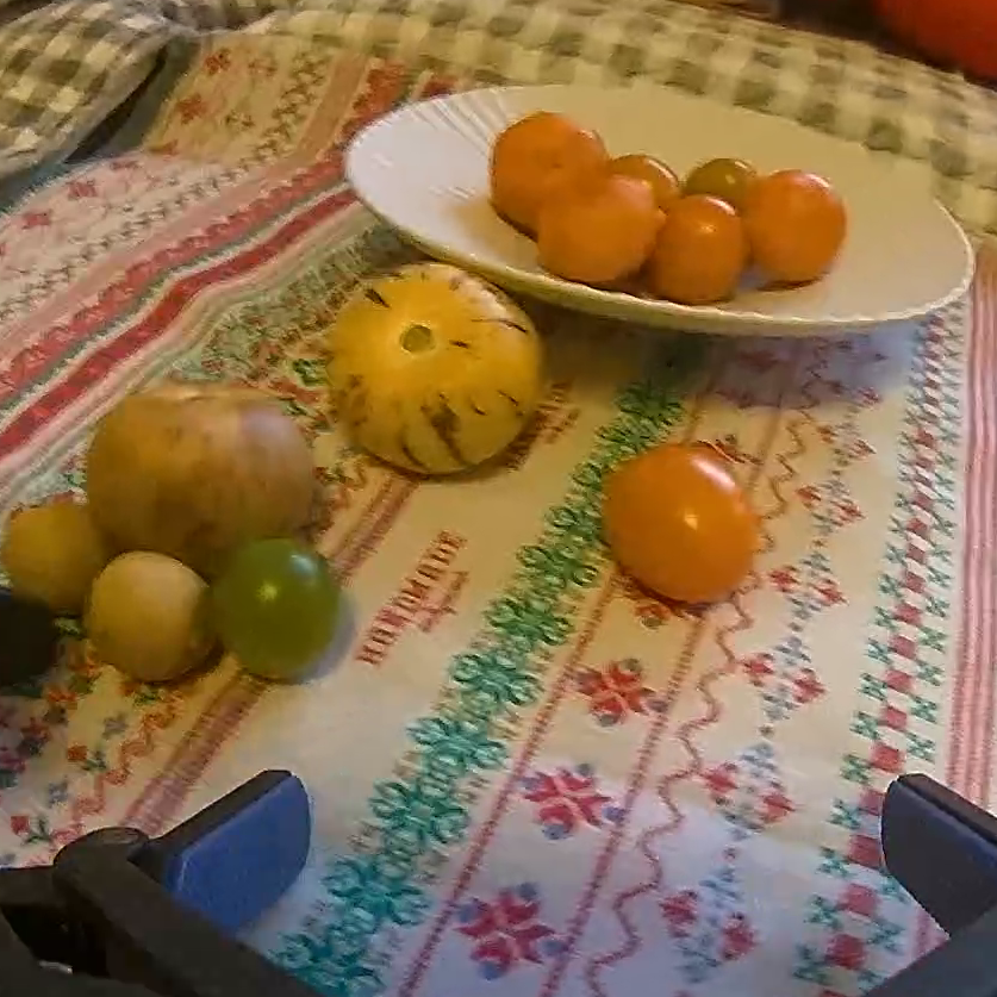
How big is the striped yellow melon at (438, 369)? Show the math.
Physical span ≈ 5.1 cm
Edge pixels: (329, 369), (541, 369)
Apparent span = 541 − 329 = 212 px
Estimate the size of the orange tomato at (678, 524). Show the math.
Physical span ≈ 3.5 cm
Edge pixels: (642, 454), (717, 599)
Apparent span = √((717 − 642)² + (599 − 454)²) = 163 px
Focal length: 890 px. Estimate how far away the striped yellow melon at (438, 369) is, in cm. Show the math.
Depth = focal length × physical span ÷ apparent span = 890 × 5.1 ÷ 212 = 21.4 cm
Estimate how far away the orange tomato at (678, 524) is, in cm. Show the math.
Depth = focal length × physical span ÷ apparent span = 890 × 3.5 ÷ 163 = 19.1 cm
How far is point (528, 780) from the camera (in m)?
0.161
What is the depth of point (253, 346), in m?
0.249
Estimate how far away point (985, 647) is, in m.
0.204
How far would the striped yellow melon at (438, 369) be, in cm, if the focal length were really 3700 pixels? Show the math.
Depth = focal length × physical span ÷ apparent span = 3700 × 5.1 ÷ 212 = 89.0 cm
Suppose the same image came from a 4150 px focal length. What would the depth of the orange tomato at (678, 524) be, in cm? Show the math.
Depth = focal length × physical span ÷ apparent span = 4150 × 3.5 ÷ 163 = 89.1 cm
